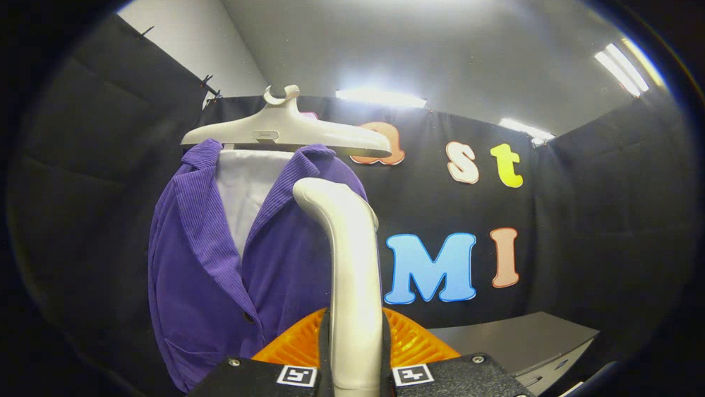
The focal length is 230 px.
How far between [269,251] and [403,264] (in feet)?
2.06

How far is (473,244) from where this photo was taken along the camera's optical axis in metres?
0.82

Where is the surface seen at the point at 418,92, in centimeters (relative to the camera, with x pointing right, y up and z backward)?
(89.9, 166.3, -277.4)

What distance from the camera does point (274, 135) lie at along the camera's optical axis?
34.2 cm

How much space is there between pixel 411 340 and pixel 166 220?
344mm

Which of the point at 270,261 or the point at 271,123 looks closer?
the point at 270,261

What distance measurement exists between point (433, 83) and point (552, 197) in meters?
2.39

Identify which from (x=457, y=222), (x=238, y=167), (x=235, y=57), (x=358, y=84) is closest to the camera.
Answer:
(x=238, y=167)

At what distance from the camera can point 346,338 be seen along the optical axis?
9.1cm

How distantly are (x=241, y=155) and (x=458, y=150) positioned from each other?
3.156ft

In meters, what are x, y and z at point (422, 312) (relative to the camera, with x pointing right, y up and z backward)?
(0.253, -0.468, -0.712)

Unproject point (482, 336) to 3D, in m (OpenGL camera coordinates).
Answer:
(0.324, -0.387, -0.406)

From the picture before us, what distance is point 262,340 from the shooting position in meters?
0.21

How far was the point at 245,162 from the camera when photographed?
1.029 feet

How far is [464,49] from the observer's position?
71.43 inches

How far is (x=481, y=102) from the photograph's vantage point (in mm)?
2568

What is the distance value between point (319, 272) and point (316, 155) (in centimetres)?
17.2

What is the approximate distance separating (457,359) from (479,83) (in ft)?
10.52

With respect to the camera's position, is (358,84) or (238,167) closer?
(238,167)

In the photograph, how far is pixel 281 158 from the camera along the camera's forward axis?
0.31m

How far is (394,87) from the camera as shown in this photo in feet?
9.10

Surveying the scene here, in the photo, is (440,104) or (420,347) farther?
(440,104)

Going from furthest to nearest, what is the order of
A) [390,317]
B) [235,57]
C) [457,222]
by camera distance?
[235,57] > [457,222] > [390,317]
